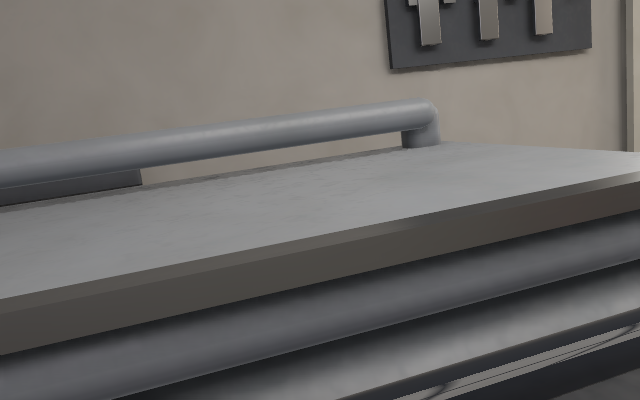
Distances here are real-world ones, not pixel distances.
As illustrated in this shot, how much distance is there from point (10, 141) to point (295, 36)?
1.144m

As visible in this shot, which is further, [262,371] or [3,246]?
[3,246]

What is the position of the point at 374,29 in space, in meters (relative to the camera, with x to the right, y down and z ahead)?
(0.235, -0.736, 2.286)

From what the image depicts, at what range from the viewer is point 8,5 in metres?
1.837

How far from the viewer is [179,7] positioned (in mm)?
2018

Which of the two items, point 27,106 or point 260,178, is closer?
point 260,178

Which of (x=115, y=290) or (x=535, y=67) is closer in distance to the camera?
(x=115, y=290)

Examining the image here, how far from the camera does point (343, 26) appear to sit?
88.14 inches

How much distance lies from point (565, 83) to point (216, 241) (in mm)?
2510

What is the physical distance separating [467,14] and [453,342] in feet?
6.981

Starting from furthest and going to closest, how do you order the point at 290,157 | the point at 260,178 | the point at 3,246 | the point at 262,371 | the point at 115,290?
1. the point at 290,157
2. the point at 260,178
3. the point at 3,246
4. the point at 262,371
5. the point at 115,290

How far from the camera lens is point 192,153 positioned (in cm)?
116.8

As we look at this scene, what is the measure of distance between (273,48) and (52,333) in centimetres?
190.7

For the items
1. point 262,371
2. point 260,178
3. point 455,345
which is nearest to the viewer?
point 262,371

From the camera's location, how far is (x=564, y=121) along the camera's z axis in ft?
8.805

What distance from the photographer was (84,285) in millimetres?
419

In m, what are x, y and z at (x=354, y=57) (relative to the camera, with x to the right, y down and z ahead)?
(0.148, -0.612, 2.274)

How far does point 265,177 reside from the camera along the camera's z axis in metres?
1.166

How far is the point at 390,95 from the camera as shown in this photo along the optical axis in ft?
7.718

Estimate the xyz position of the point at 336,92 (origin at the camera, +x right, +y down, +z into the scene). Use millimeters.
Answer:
(71, -461, 2269)

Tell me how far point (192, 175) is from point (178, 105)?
279mm

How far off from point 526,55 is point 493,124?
371 mm

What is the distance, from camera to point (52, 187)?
1.598 m
